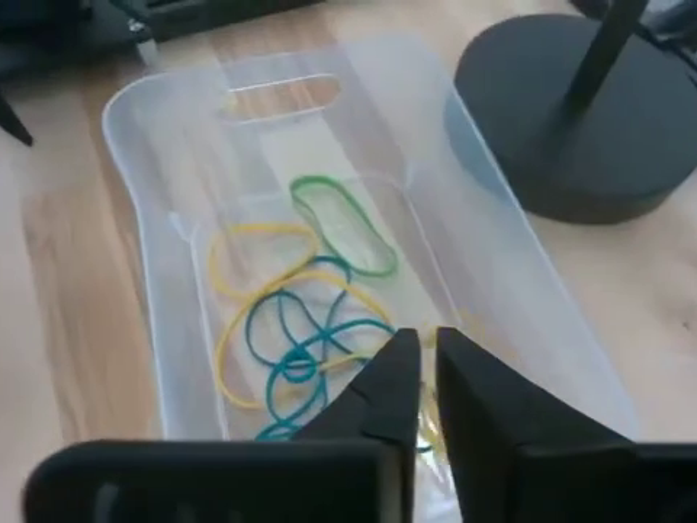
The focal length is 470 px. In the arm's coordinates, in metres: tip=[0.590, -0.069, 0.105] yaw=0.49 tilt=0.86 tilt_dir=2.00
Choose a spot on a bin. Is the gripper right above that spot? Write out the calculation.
Bin: at (350, 249)
Spot straight below the gripper: (389, 431)
Gap right in the image ≈ -0.020 m
Gap up in the image ≈ 0.091 m
Image right, in the arm's axes = (cos(yaw), sin(yaw)) = (cos(0.49), sin(0.49)) = (0.882, 0.471)
Image up, in the arm's axes = (-sin(yaw), cos(yaw)) = (-0.471, 0.882)
Move = gap right × image right + gap up × image up = -0.020 × (0.882, 0.471) + 0.091 × (-0.471, 0.882) = (-0.061, 0.071) m
New position = tip + move = (0.590, -0.069) + (-0.061, 0.071) = (0.529, 0.002) m
Length of the move = √((-0.061)² + 0.071²) = 0.094 m
Lined up (within 0.02 m)? 0.094 ≥ 0.02, so no
